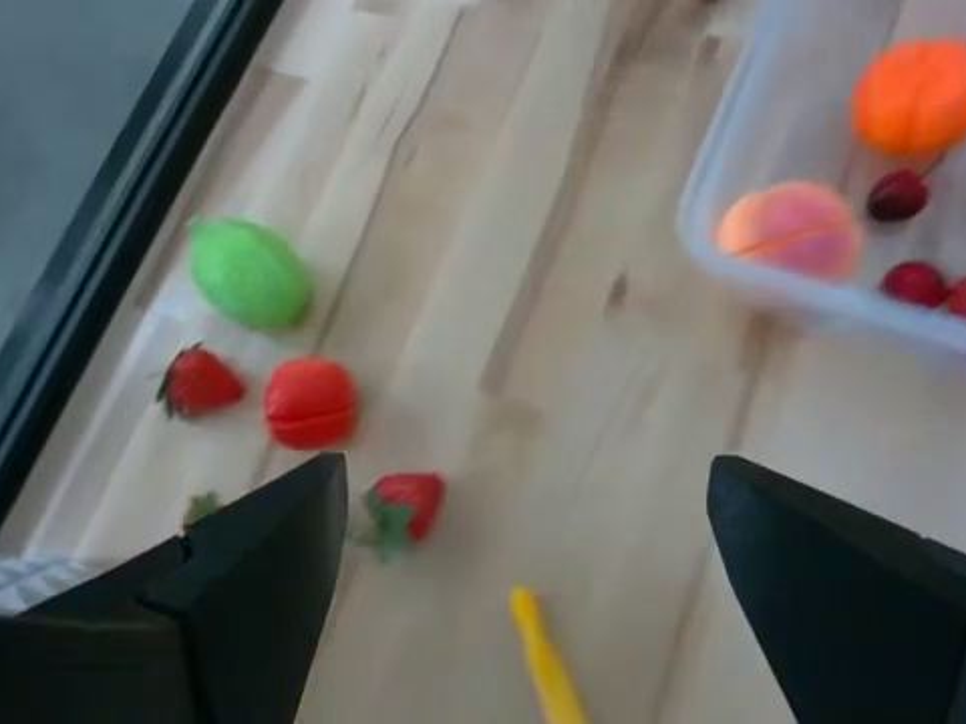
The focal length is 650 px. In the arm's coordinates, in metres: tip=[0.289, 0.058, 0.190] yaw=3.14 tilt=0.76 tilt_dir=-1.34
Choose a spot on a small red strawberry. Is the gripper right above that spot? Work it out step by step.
Small red strawberry: at (405, 495)
Where the gripper would land: (588, 572)
Gap right in the picture ≈ -0.075 m
Gap up in the picture ≈ 0.032 m
Picture right, in the arm's axes = (cos(yaw), sin(yaw)) = (cos(3.14), sin(3.14)) = (-1.000, 0.002)
Picture up, in the arm's axes = (-sin(yaw), cos(yaw)) = (-0.002, -1.000)
Move = gap right × picture right + gap up × picture up = -0.075 × (-1.000, 0.002) + 0.032 × (-0.002, -1.000) = (0.075, -0.032) m
Goal = tip + move = (0.289, 0.058) + (0.075, -0.032) = (0.364, 0.026) m
Distance to move = √(0.075² + (-0.032)²) = 0.082 m
Lined up (within 0.02 m)? 0.082 ≥ 0.02, so no
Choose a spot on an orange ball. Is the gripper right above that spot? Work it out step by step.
Orange ball: at (922, 91)
Where the gripper would land: (588, 572)
Gap right in the picture ≈ 0.153 m
Gap up in the picture ≈ 0.183 m
Picture right, in the arm's axes = (cos(yaw), sin(yaw)) = (cos(3.14), sin(3.14)) = (-1.000, 0.002)
Picture up, in the arm's axes = (-sin(yaw), cos(yaw)) = (-0.002, -1.000)
Move = gap right × picture right + gap up × picture up = 0.153 × (-1.000, 0.002) + 0.183 × (-0.002, -1.000) = (-0.153, -0.183) m
Goal = tip + move = (0.289, 0.058) + (-0.153, -0.183) = (0.136, -0.125) m
Distance to move = √((-0.153)² + (-0.183)²) = 0.239 m
Lined up (within 0.02 m)? 0.239 ≥ 0.02, so no
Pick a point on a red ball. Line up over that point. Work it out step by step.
Red ball: at (310, 393)
Where the gripper would land: (588, 572)
Gap right in the picture ≈ -0.118 m
Gap up in the picture ≈ 0.078 m
Picture right, in the arm's axes = (cos(yaw), sin(yaw)) = (cos(3.14), sin(3.14)) = (-1.000, 0.002)
Picture up, in the arm's axes = (-sin(yaw), cos(yaw)) = (-0.002, -1.000)
Move = gap right × picture right + gap up × picture up = -0.118 × (-1.000, 0.002) + 0.078 × (-0.002, -1.000) = (0.118, -0.078) m
Goal = tip + move = (0.289, 0.058) + (0.118, -0.078) = (0.407, -0.020) m
Distance to move = √(0.118² + (-0.078)²) = 0.141 m
Lined up already (within 0.02 m)? 0.141 ≥ 0.02, so no
